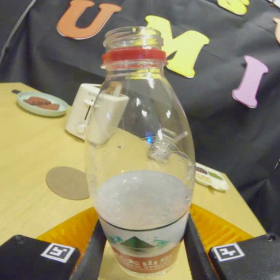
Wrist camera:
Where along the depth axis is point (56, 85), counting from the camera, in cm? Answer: 79.8
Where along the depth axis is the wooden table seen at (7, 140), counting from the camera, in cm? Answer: 32.1
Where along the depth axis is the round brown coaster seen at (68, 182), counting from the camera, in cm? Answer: 28.9
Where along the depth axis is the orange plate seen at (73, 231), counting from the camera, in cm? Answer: 9.5
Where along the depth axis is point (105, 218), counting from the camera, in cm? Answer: 9.4
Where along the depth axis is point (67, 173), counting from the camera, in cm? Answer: 31.1
